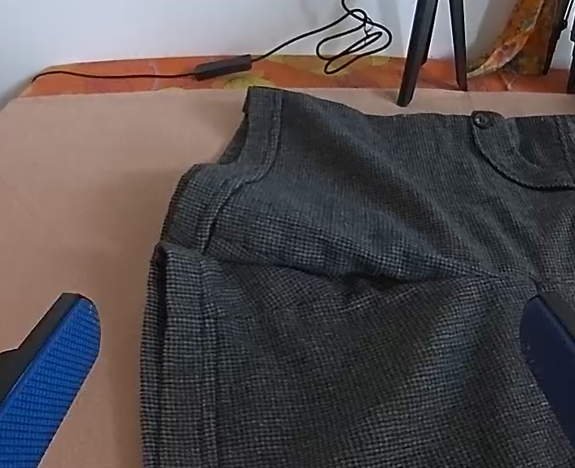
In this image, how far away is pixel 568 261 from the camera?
1.041 ft

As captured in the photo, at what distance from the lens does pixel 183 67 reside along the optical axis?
0.596m

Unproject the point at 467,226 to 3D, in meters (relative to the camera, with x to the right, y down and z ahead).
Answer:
(0.127, -0.003, 0.346)

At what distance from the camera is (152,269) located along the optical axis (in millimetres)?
308

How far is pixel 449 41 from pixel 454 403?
18.64 inches

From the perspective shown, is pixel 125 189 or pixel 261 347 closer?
pixel 261 347

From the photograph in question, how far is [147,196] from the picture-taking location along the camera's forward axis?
0.420 m

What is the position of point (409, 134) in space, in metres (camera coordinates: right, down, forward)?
(0.111, -0.089, 0.446)

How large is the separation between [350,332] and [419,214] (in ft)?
0.323

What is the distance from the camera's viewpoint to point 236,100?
528 millimetres

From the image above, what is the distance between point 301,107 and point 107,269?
0.220 metres

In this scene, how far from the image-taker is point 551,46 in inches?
21.03

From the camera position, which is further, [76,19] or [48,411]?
[76,19]

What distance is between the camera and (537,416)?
24.2cm

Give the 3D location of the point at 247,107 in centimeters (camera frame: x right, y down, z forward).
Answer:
(-3.8, -11.8, 46.5)

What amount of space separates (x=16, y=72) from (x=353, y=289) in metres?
0.607

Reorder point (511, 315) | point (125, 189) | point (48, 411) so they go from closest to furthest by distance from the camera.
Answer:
point (48, 411)
point (511, 315)
point (125, 189)

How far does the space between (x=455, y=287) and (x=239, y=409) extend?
147mm

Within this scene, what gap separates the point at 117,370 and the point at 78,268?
100 mm

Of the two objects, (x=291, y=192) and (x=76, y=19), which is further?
(x=76, y=19)

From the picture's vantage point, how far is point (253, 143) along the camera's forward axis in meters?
0.445

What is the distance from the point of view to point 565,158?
39.7cm

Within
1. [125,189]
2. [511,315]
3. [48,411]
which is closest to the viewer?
[48,411]
